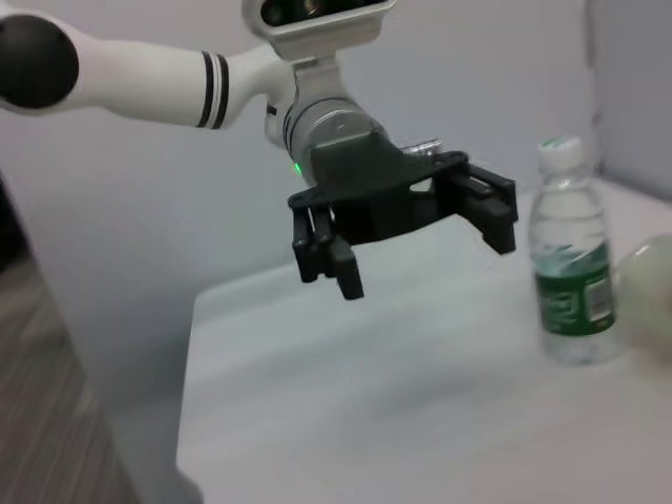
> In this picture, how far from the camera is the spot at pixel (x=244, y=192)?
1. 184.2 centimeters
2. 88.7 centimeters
2
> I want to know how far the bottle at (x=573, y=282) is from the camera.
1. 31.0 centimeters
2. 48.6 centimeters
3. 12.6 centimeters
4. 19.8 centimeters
2
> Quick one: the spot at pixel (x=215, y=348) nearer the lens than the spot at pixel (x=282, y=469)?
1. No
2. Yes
1
